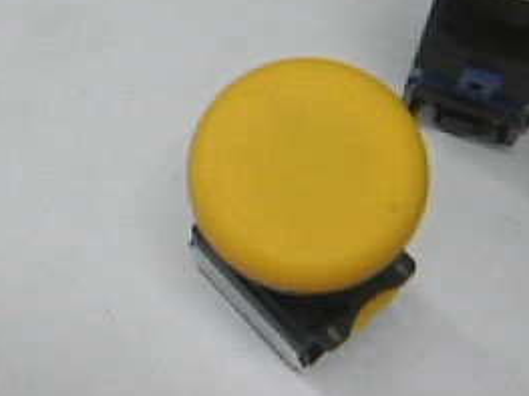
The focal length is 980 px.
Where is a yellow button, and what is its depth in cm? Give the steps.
Position in the image: (308, 157)
Opposite edges: (190, 175), (427, 175)
Size in pixels = 427 − 190 = 237 px
Actual size ≈ 3.8 cm
Distance from the camera = focal length × actual size / size in pixels = 980 × 3.8 / 237 = 15.7 cm
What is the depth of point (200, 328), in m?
0.22
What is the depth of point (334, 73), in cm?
16.1
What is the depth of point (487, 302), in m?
0.23
